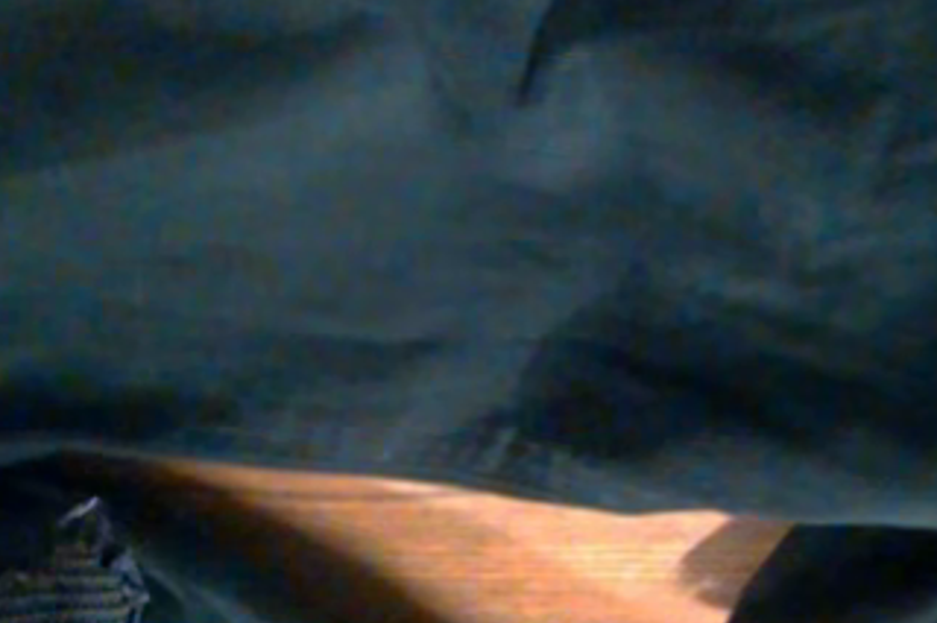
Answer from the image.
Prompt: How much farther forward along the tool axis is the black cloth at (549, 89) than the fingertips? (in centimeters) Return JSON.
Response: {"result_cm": 14.5}

